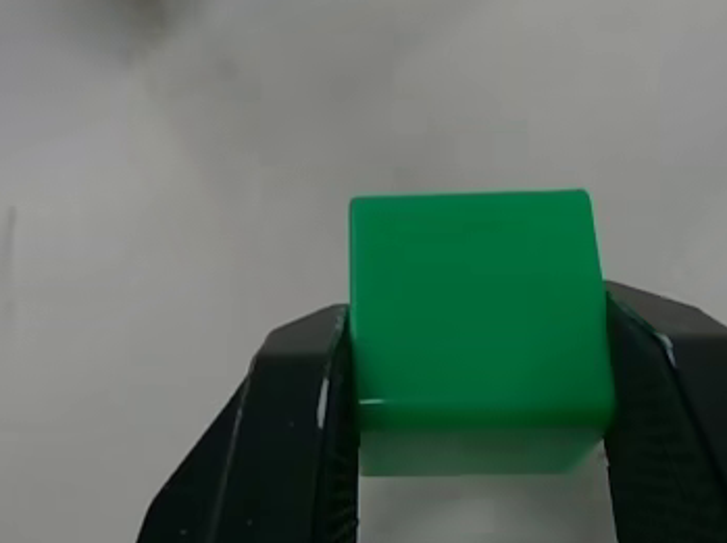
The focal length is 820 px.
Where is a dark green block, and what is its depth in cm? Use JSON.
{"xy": [475, 325], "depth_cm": 8.7}
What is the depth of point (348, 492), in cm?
7.6
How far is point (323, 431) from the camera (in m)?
0.068
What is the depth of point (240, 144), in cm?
16.3
